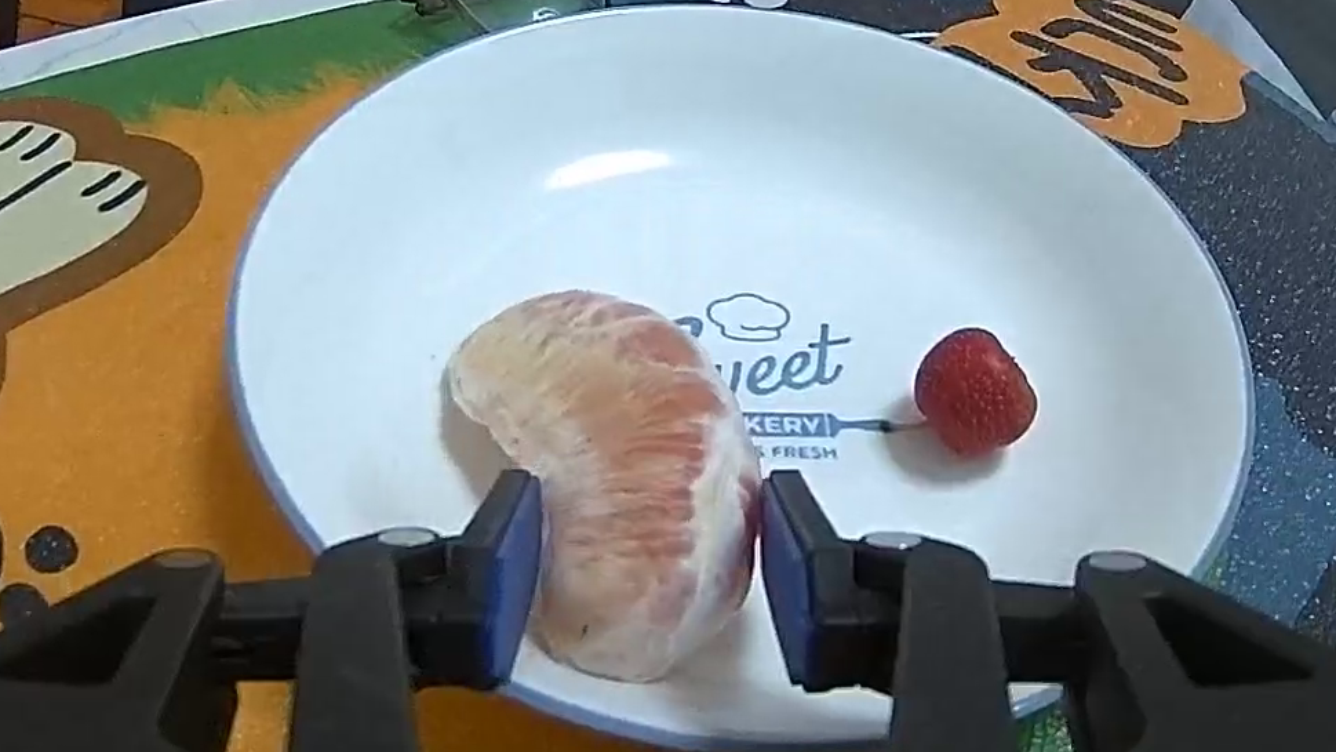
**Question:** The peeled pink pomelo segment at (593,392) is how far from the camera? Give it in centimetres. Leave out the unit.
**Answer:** 16.9

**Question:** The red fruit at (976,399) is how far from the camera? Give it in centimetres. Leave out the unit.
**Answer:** 19.1

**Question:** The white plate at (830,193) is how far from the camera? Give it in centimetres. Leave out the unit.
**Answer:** 25.8

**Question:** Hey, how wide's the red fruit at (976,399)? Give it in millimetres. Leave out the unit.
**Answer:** 21

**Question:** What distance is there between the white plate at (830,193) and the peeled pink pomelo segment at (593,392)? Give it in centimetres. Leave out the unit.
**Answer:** 11.1

